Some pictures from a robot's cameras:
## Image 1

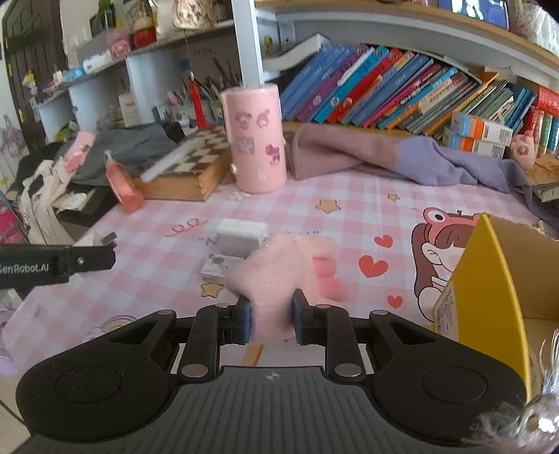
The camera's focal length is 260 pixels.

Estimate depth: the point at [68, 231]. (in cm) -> 51.8 centimeters or so.
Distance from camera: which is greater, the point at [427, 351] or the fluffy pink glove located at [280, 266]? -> The fluffy pink glove located at [280, 266] is further away.
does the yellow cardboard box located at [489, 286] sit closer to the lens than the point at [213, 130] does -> Yes
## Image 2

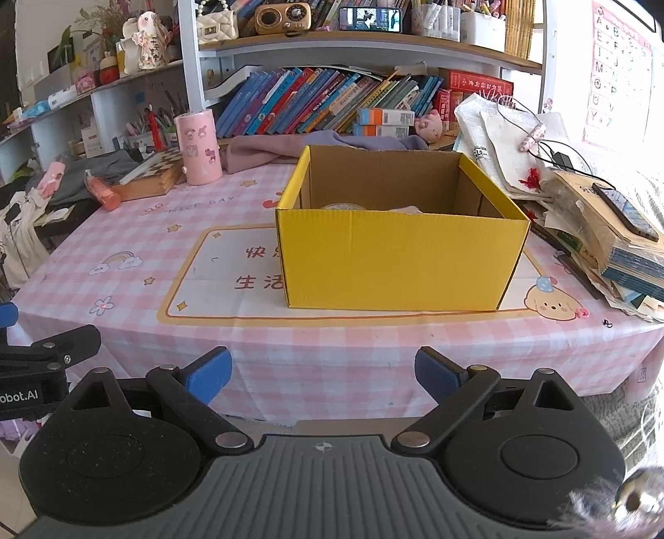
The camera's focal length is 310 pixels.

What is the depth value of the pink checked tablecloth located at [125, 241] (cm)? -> Looks like 46.1 centimeters.
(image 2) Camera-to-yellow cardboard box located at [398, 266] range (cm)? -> 28.2 centimeters from the camera.
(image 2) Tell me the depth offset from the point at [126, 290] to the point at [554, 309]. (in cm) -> I'd say -5.2 centimeters.
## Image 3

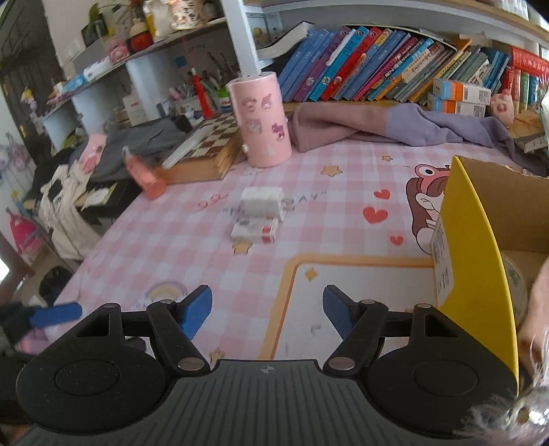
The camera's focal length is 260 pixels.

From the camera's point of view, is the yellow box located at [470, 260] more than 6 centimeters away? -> Yes
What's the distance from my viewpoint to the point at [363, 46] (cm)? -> About 44.0 centimeters.
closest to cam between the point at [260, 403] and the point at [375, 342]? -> The point at [260, 403], I think.
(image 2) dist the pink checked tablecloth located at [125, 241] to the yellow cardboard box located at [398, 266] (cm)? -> Straight line: 45.4 centimeters.
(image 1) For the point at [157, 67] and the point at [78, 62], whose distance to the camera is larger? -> The point at [78, 62] sits farther back.
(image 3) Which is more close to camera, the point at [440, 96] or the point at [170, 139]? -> The nearer one is the point at [440, 96].
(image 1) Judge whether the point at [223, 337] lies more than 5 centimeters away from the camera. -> Yes
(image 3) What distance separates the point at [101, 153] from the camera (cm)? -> Roughly 62.3 centimeters from the viewpoint.
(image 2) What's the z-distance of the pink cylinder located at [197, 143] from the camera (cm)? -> It's about 57.1 centimeters away.
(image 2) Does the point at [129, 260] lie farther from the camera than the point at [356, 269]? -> Yes
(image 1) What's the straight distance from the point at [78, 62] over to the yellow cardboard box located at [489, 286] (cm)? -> Around 147.8 centimeters, point to point.
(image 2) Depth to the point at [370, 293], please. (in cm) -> It's roughly 30.7 centimeters from the lens.
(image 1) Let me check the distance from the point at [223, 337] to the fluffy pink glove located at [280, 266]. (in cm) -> It's about 5.8 centimeters.
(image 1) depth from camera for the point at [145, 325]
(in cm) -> Approximately 7.6 centimeters.
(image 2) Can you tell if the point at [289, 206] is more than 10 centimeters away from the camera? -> Yes
